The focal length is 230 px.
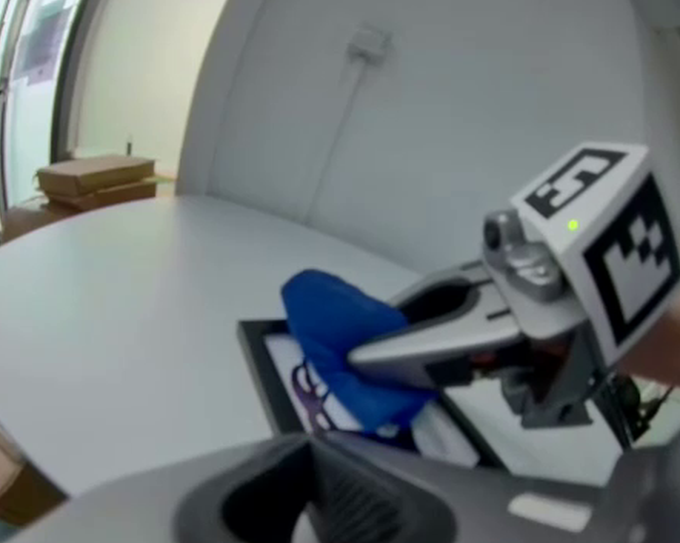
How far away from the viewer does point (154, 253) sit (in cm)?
22.5

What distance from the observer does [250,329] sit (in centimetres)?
15.9

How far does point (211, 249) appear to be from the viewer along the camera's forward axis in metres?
0.28

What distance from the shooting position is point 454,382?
110mm

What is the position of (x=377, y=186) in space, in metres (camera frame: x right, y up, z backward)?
(0.097, 0.216, -0.596)

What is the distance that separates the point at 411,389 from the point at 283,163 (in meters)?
0.58

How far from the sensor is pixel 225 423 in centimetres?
9.8

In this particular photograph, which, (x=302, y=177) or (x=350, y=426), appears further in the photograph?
(x=302, y=177)

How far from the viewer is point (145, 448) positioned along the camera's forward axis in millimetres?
66

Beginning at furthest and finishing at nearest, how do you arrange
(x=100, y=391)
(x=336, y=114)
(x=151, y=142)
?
(x=151, y=142), (x=336, y=114), (x=100, y=391)

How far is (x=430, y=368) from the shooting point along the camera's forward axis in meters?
0.11

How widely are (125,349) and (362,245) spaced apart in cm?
58.6

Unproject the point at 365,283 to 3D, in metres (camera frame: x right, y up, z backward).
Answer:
(0.041, -0.019, -0.380)

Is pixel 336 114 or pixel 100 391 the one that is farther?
pixel 336 114

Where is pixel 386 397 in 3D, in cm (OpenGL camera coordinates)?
(3.1, -7.7, -13.0)

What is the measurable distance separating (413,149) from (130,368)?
66.8cm

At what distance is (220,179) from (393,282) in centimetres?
50.2

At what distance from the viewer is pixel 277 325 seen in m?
0.18

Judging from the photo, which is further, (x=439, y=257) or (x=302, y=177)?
(x=439, y=257)

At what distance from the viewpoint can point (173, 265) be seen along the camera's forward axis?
0.713 ft

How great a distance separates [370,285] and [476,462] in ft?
0.93

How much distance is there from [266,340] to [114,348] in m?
0.11

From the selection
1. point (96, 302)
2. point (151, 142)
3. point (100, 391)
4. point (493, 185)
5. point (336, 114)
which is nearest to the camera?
point (100, 391)
